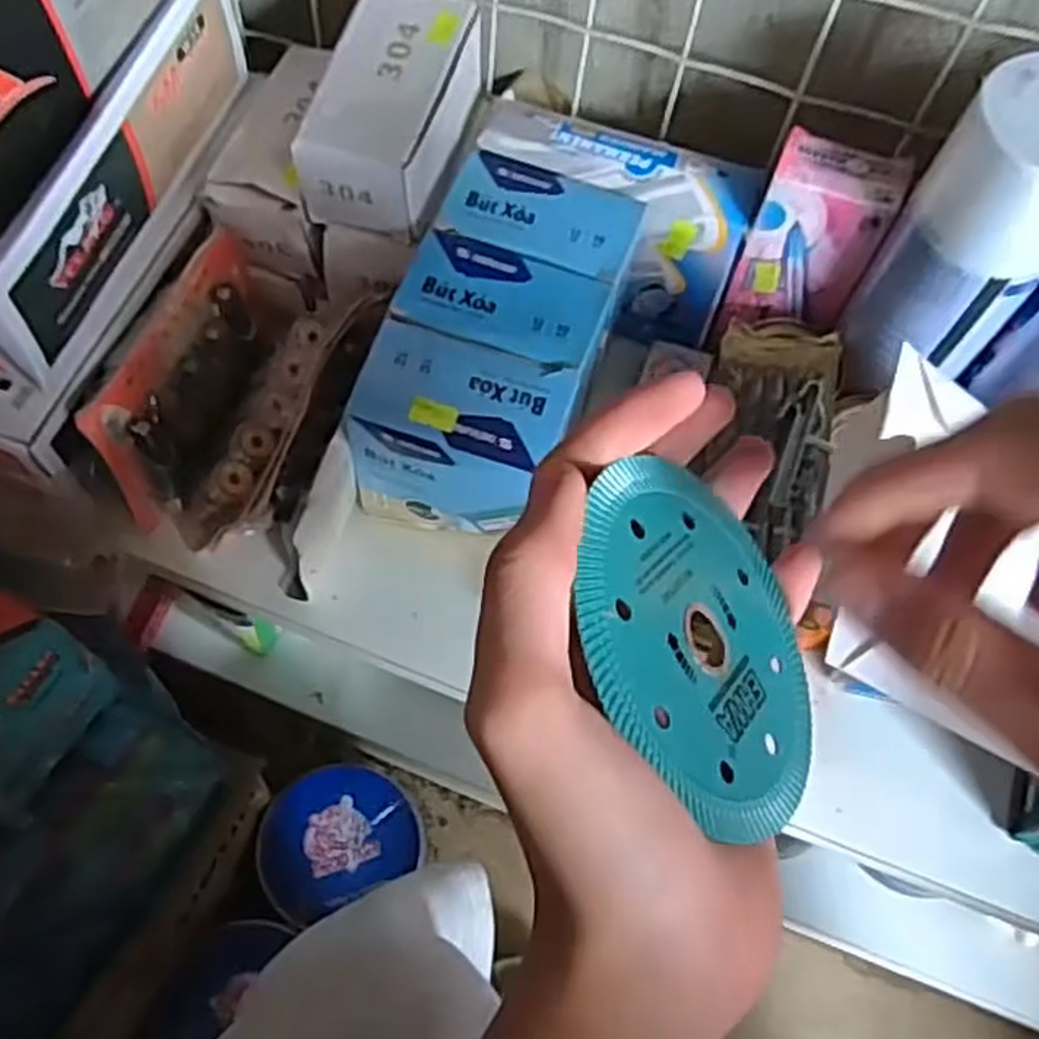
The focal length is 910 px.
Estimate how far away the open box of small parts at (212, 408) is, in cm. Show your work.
Edges: (260, 268), (143, 532)
True size ~ 15.0 cm
Apparent size = sqrt((260 - 143)**2 + (532 - 268)**2) = 289 px
Depth = focal length * true size / apparent size = 910 * 15.0 / 289 = 47.2 cm
